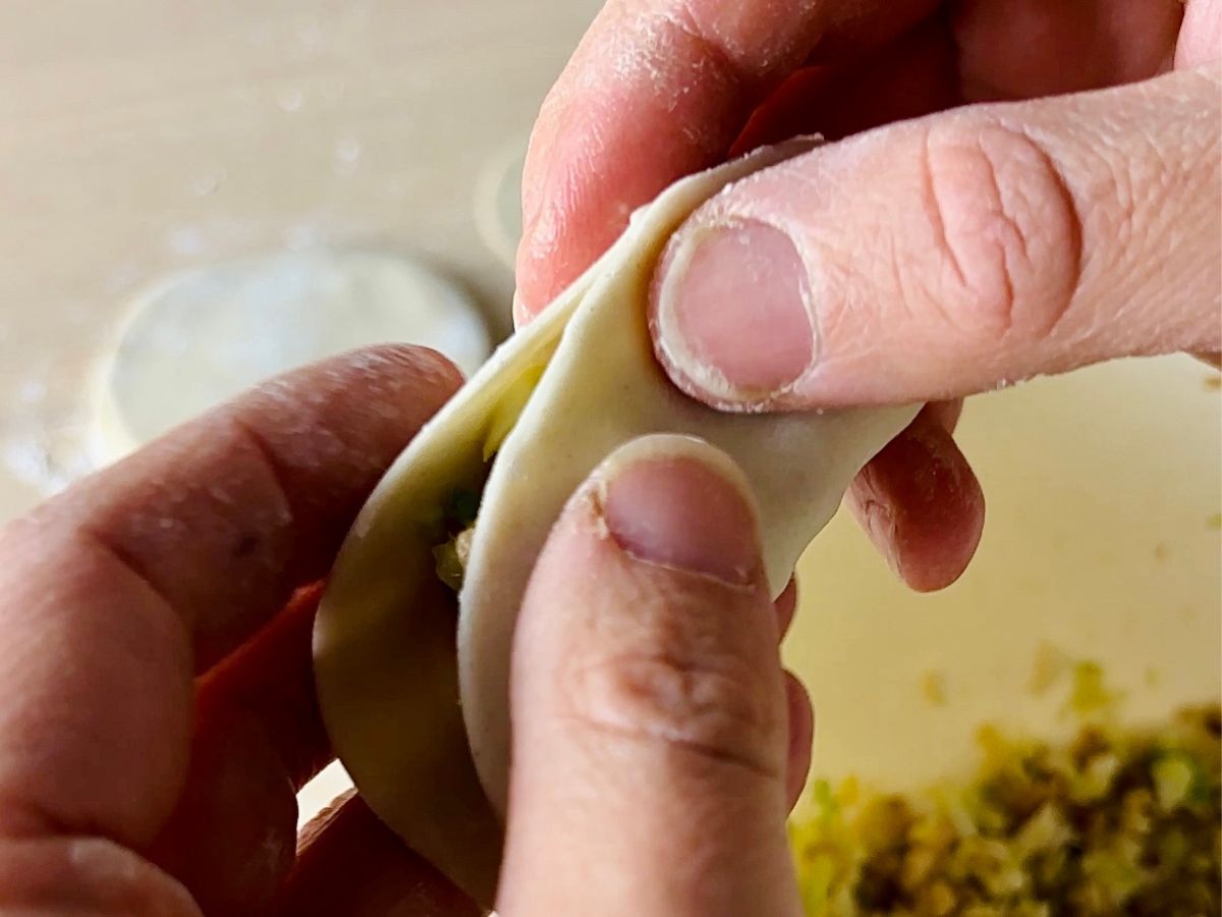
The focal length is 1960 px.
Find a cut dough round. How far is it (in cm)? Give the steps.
Position in the image: (267, 332)
Endpoints: (98, 377), (453, 285)
Size in pixels = sqrt((453 - 98)**2 + (377 - 285)**2) = 367 px
True size ~ 7.8 cm
Depth = focal length * true size / size in pixels = 1960 * 7.8 / 367 = 41.7 cm
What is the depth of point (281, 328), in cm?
41.4
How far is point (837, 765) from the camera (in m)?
0.402
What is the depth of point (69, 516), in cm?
26.0
